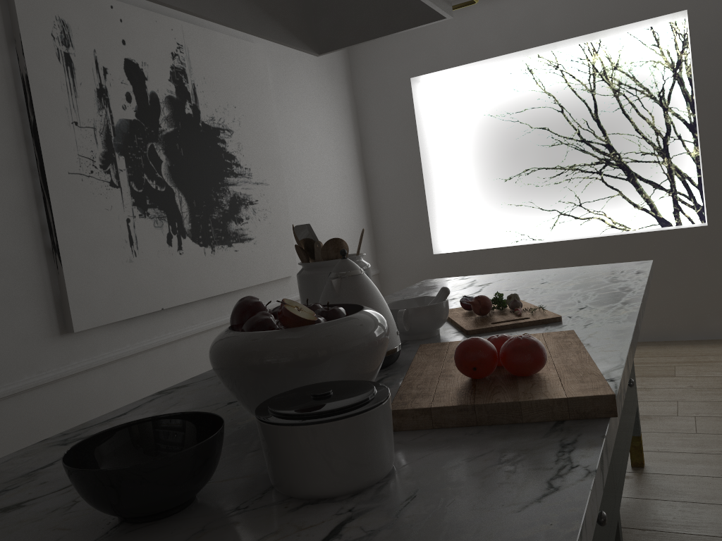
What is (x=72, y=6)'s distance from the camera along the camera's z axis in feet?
7.95

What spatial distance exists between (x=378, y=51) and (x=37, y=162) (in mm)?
2834

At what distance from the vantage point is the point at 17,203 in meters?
2.19

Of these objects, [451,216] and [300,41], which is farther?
[451,216]

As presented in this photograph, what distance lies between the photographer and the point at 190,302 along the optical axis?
2.92 metres

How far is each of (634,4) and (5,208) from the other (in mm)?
3538

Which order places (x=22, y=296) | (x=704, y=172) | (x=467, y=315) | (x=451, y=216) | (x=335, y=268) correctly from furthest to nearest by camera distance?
(x=451, y=216) > (x=704, y=172) > (x=22, y=296) > (x=467, y=315) > (x=335, y=268)

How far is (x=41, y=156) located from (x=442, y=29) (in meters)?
2.91

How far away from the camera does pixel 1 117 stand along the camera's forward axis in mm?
2170

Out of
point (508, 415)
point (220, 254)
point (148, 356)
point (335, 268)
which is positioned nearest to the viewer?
point (508, 415)

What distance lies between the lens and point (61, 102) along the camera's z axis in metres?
2.34

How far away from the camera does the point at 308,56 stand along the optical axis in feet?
13.4

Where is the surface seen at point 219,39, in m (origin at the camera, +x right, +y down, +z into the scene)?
(-0.73, -1.19, 3.21)

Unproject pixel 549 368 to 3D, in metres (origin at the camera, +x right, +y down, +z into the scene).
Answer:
(0.28, 0.15, 0.93)

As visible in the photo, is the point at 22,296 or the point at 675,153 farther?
the point at 675,153

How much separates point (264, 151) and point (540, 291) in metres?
2.06

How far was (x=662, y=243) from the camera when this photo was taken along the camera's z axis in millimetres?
3836

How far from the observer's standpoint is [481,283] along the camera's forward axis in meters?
2.25

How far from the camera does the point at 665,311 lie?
388cm

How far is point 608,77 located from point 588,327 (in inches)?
136

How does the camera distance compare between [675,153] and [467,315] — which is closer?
[467,315]

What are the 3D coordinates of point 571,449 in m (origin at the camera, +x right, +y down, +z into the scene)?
(0.24, 0.20, 0.70)

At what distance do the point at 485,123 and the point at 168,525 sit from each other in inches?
171
